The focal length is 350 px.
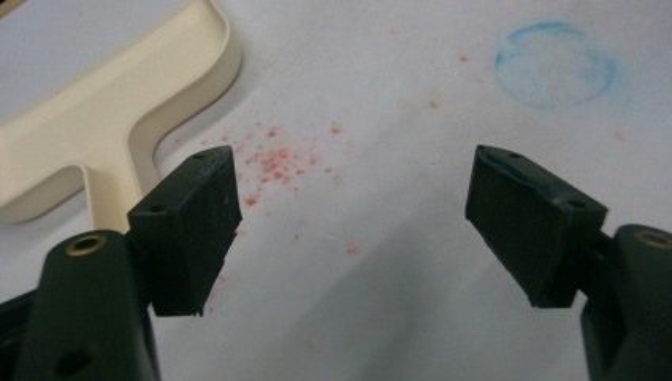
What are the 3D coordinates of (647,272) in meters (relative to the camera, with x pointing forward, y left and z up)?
(0.060, -0.055, -0.014)

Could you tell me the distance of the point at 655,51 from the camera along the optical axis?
14.0 centimetres

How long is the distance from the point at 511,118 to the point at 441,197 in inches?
1.82

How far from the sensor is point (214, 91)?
18.5 cm

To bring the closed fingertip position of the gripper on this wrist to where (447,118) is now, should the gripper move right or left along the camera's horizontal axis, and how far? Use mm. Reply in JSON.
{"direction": "right", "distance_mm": 44}

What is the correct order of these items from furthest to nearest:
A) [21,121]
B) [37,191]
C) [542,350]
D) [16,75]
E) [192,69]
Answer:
[16,75] → [21,121] → [192,69] → [37,191] → [542,350]

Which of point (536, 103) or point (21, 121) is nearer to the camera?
point (536, 103)

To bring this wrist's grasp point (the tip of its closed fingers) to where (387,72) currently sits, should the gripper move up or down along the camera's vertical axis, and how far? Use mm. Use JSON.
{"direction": "up", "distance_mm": 54}

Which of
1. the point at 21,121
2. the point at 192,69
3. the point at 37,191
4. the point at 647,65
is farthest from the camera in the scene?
the point at 21,121

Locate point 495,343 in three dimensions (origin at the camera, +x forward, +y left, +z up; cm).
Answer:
(11.1, -5.2, -5.0)

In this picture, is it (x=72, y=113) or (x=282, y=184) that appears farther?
(x=72, y=113)

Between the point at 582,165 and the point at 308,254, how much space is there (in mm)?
110

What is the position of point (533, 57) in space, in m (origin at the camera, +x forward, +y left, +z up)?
(0.153, -0.088, 0.060)

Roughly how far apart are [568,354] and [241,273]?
0.389ft

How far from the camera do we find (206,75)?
175 millimetres

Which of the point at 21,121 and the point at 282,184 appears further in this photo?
the point at 21,121

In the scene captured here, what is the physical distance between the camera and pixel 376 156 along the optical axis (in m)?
0.151

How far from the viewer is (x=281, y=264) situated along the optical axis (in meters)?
0.141

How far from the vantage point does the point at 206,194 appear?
0.088 m

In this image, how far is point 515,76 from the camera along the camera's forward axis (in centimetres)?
15.1

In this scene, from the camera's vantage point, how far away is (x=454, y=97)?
15.4cm

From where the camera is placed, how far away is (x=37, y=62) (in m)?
0.258

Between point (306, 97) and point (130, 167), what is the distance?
0.089 metres

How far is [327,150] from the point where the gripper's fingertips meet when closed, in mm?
54

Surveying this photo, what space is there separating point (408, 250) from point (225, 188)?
0.232 ft

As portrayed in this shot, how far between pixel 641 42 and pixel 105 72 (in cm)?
29.8

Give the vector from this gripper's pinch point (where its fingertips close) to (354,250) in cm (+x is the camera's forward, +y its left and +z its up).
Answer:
(2.8, -0.2, -2.8)
